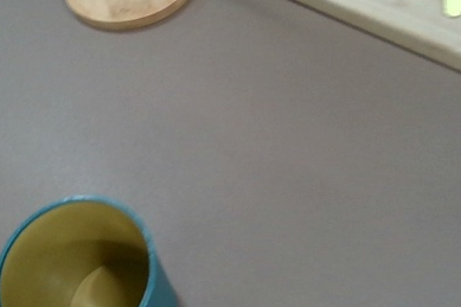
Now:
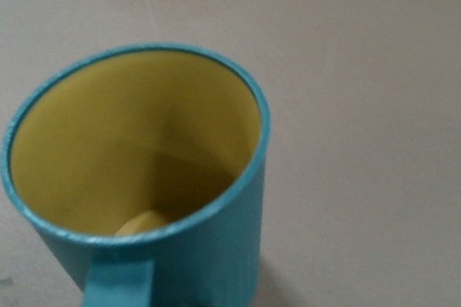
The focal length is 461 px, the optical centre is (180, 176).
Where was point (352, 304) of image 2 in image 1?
[241, 306]
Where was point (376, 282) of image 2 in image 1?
[258, 291]
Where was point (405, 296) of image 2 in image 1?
[276, 300]
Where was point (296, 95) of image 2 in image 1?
[219, 136]
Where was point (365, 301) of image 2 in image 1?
[250, 304]
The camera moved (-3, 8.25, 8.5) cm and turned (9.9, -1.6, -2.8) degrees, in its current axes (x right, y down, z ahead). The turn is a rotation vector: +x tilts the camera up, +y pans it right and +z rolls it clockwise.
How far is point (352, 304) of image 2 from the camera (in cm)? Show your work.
Match in image 1: (241, 306)
Lens distortion: small
With the camera's turn undone = (241, 306) rotated by (-9.9, 1.6, 2.8) degrees = (250, 402)
Shift in x = 250 − 352 = -102 px
Pixels from centre = 250 − 180 = 70 px
Depth = (focal length × move right − pixels from centre × move ahead) ÷ shift = (461 × (-3) − 70 × 8.5) ÷ (-102) = (-1383 − 595) ÷ (-102) = -1978 ÷ (-102) = 19.4 cm
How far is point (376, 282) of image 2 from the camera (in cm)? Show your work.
Match in image 1: (258, 291)
Lens distortion: small
With the camera's turn undone = (258, 291) rotated by (-9.9, 1.6, 2.8) degrees = (268, 386)
Shift in x = 268 − 376 = -108 px
Pixels from centre = 268 − 180 = 88 px
Depth = (focal length × move right − pixels from centre × move ahead) ÷ shift = (461 × (-3) − 88 × 8.5) ÷ (-108) = (-1383 − 748) ÷ (-108) = -2131 ÷ (-108) = 19.7 cm
